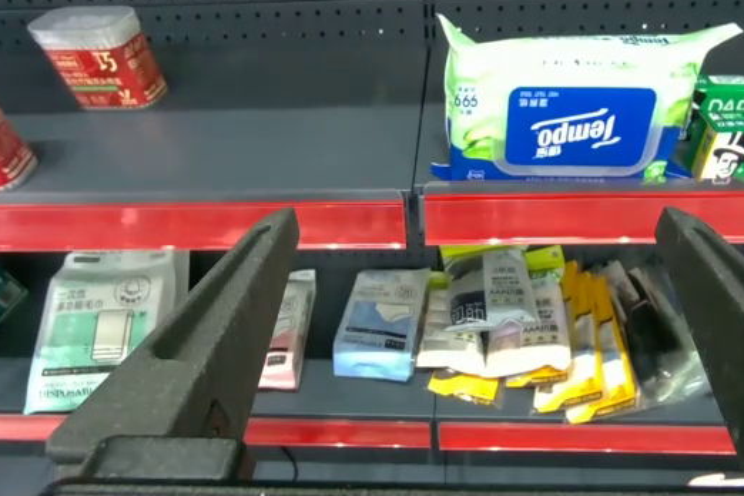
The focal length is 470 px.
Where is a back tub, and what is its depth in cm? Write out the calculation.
Pixel: (100, 62)
Opposite edges: (59, 76), (147, 37)
Span in the image = √((147 − 59)² + (76 − 37)²) = 96 px
True span ≈ 8.8 cm
Distance = focal length × true span ÷ span in the image = 470 × 8.8 ÷ 96 = 43.1 cm
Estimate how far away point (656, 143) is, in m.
0.312
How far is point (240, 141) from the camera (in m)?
0.426
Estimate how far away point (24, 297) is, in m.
0.821
